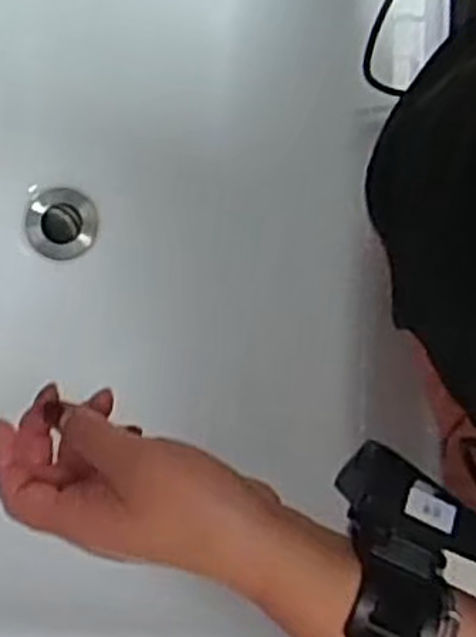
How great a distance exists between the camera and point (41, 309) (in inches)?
28.74

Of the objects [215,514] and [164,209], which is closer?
[215,514]

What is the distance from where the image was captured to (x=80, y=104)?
0.758m

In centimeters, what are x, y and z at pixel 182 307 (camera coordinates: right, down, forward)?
(-4.6, -0.9, 76.0)

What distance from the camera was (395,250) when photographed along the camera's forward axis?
0.583 meters

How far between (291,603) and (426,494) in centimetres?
7.9

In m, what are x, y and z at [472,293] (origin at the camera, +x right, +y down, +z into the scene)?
(0.141, -0.016, 0.584)

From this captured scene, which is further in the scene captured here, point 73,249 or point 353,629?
point 73,249

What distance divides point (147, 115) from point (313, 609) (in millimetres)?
471

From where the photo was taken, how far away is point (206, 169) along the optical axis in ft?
2.509

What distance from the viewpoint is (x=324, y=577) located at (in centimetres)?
41.1

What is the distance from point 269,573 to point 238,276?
38.3cm

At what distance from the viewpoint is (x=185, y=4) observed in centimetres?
74.2

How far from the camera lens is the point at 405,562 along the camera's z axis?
430 mm

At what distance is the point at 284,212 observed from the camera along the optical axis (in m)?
0.761

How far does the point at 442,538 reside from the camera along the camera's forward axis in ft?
1.429

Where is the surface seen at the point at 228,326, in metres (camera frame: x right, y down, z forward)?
(-0.009, 0.006, 0.762)

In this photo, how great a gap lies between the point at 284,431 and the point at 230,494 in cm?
35.8

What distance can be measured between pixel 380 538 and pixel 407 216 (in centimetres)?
22.0

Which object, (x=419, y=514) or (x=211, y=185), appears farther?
(x=211, y=185)

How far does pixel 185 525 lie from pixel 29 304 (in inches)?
14.48
